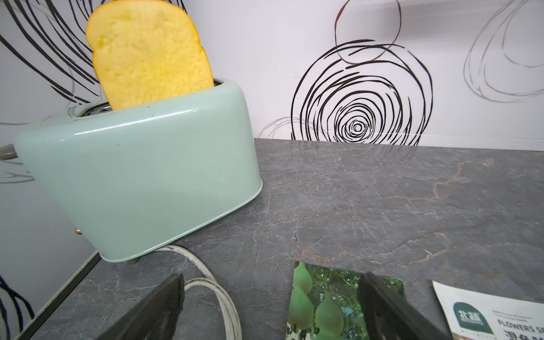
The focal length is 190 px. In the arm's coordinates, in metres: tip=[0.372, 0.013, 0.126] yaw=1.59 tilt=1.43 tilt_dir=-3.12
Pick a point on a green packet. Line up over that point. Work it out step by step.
Green packet: at (323, 306)
Where the gripper would land: below the picture
Offset right in the picture ≈ 0.051 m
Offset up in the picture ≈ 0.035 m
Picture right, in the arm's axes = (cos(yaw), sin(yaw)) = (cos(1.59), sin(1.59)) = (-0.019, 1.000)
Picture up, in the arm's axes = (-sin(yaw), cos(yaw)) = (-1.000, -0.019)
Move = offset right × picture right + offset up × picture up = 0.051 × (-0.019, 1.000) + 0.035 × (-1.000, -0.019) = (-0.036, 0.050) m
New position = tip + move = (0.372, 0.013) + (-0.036, 0.050) = (0.336, 0.063) m
Distance to move = √((-0.036)² + 0.050²) = 0.062 m
Lined up before the move (within 0.02 m)? 0.062 ≥ 0.02, so no
